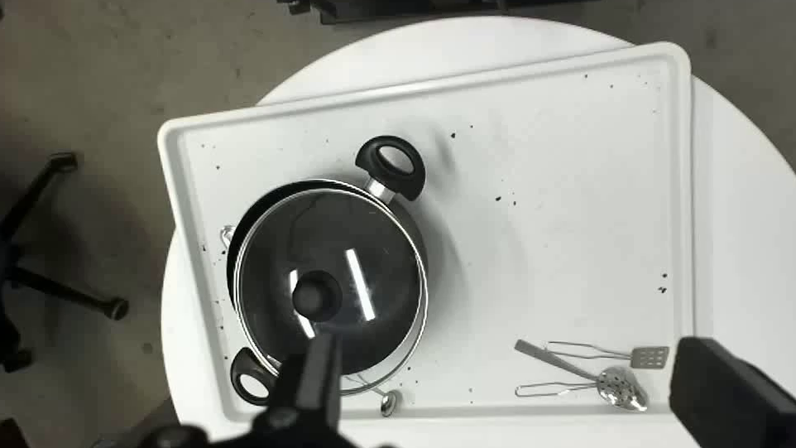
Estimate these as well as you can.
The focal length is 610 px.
the dark knob located at (317, 292) width	5.3 cm
the lid located at (342, 251) depth estimate	78.5 cm
